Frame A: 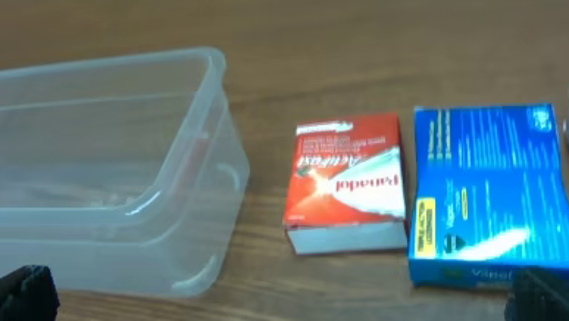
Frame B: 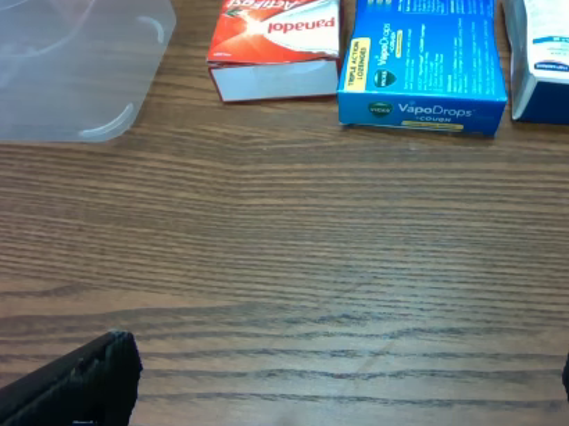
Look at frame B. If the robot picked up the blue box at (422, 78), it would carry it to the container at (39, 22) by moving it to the left in the frame.
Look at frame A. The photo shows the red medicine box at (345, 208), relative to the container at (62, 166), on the right.
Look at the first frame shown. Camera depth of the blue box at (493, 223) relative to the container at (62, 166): closer.
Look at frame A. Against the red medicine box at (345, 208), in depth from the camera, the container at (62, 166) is farther.
